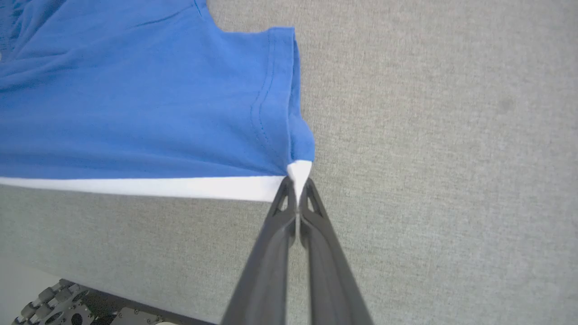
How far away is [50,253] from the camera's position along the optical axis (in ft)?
0.622

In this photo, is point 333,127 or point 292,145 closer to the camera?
point 292,145

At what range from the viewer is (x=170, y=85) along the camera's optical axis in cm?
17.8

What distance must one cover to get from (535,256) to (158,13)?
0.349m

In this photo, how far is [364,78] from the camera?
0.174 meters

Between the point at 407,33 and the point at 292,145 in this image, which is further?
the point at 407,33

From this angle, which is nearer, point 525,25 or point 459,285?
point 459,285

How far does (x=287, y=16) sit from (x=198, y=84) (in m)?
0.098

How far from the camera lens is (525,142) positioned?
15.6 cm

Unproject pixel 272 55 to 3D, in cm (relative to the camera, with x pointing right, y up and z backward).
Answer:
(-1.2, 8.2, -17.1)

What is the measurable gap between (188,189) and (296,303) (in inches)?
4.59

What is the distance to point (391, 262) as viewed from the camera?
6.12 inches

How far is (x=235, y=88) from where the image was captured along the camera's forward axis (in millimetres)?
168

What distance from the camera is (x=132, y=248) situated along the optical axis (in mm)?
180

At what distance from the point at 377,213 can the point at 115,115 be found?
0.214 m

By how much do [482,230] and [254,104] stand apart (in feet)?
0.594

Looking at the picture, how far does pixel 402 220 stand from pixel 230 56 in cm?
17.9

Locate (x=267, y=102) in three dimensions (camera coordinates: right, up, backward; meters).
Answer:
(-0.015, 0.040, -0.152)

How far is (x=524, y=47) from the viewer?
0.170 meters

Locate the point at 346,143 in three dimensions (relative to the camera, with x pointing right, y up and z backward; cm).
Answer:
(4.4, 1.4, -16.8)

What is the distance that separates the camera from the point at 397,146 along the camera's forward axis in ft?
0.539
